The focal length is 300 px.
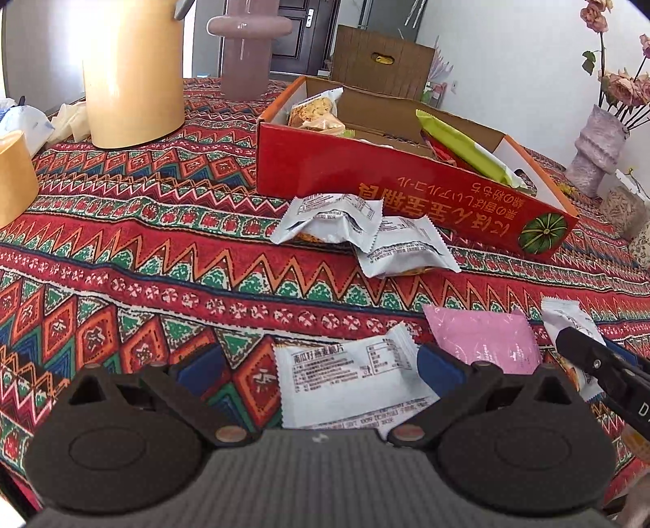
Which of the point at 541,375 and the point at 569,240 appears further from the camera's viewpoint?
the point at 569,240

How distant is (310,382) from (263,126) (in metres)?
0.184

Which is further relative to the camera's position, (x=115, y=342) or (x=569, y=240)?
(x=569, y=240)

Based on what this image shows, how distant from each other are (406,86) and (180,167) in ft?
3.563

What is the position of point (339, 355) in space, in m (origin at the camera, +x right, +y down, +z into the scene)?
(0.009, 0.043, 0.150)

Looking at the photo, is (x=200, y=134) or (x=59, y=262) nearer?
(x=59, y=262)

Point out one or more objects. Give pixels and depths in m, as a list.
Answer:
- pink packet (487,337): 0.167 m
- red cardboard box (365,171): 0.230 m
- white snack packet (349,377): 0.143 m

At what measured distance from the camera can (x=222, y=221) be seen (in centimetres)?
23.0

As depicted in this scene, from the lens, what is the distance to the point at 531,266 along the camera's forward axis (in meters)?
0.266

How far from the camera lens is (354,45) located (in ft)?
3.090

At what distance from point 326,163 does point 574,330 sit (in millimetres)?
215

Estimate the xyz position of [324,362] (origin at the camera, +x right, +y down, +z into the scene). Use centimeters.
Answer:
(0.2, 4.6, 14.9)

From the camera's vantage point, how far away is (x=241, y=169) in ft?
0.951

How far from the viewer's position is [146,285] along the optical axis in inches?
6.92

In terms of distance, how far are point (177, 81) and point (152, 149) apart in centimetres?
9.9

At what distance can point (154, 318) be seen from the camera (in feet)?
0.524

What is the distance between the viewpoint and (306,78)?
1.196 ft

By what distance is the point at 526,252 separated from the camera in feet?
0.882
